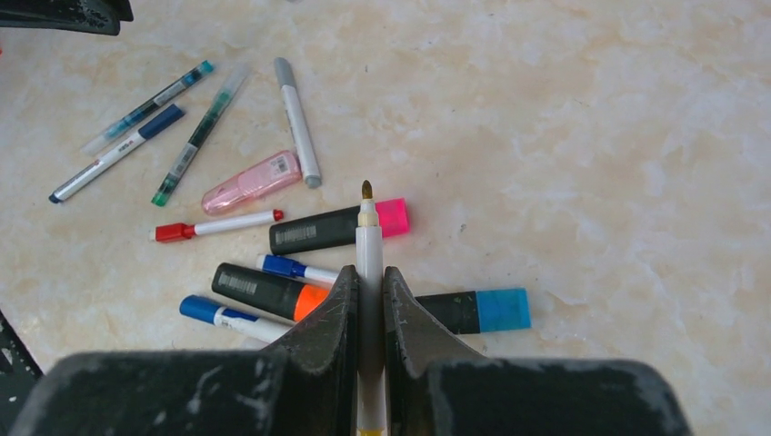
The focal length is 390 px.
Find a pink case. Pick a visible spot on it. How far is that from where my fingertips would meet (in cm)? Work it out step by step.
Where the fingertips would meet: at (375, 275), depth ≈ 14.9 cm
Pink case: at (274, 173), depth ≈ 30.5 cm
Ahead = object depth - fingertip depth = 30.5 - 14.9 = 15.6 cm
Right of the fingertips ≈ -8.3 cm
Down from the fingertips ≈ -5.7 cm
Total distance = √(ahead² + right² + down²) = √(15.6² + (-8.3)² + (-5.7)²) = 18.6 cm
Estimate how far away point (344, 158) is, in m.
0.312
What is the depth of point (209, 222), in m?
0.320
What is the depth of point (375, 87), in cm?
32.3
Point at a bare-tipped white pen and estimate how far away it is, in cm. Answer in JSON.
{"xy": [370, 417], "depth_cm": 12.2}
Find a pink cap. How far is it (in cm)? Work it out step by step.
Location: (392, 208)
Edges: (389, 200), (396, 234)
Size in the image = √((396 - 389)² + (234 - 200)²) = 35 px
Physical size ≈ 2.5 cm
Depth = focal length × physical size / size in the image = 390 × 2.5 / 35 = 27.9 cm
